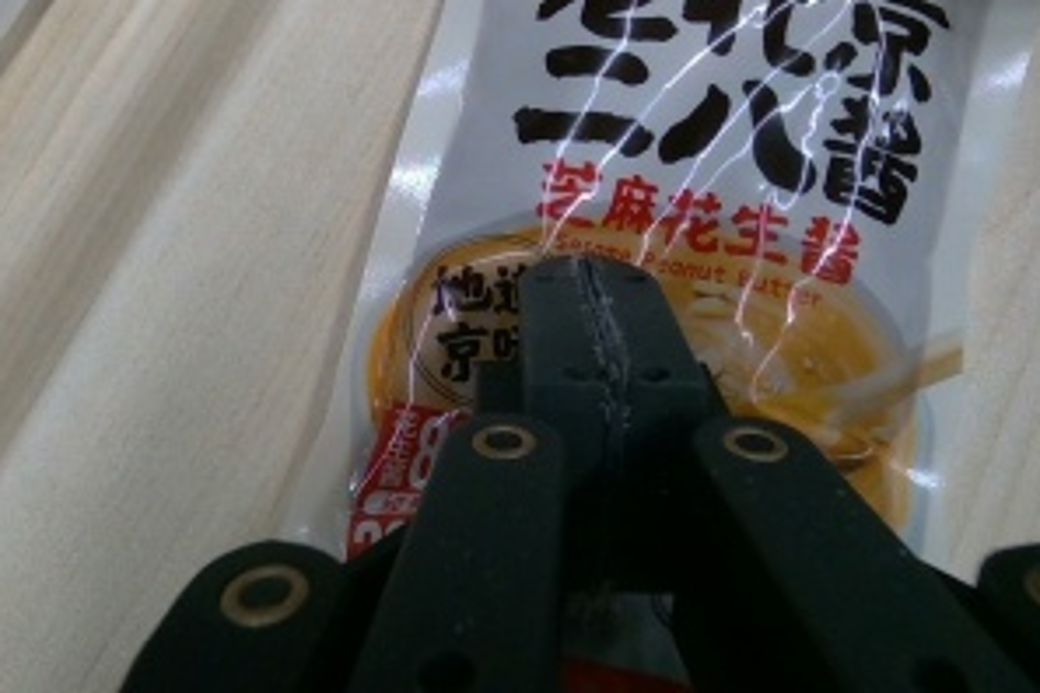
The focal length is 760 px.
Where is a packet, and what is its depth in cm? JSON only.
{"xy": [712, 106], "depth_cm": 8.9}
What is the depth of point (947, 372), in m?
0.118
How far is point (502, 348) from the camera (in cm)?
8.7
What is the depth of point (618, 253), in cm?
8.8
